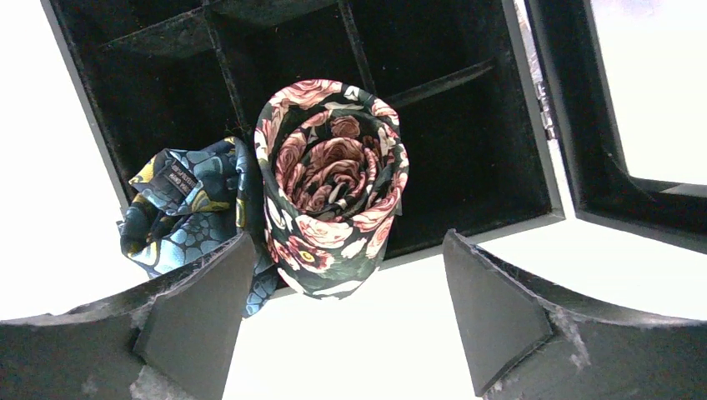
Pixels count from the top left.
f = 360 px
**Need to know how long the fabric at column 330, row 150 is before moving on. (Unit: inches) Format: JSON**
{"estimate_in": 4.4}

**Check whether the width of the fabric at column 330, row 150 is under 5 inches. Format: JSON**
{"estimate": true}

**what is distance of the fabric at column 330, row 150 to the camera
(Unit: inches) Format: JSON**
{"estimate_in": 8.3}

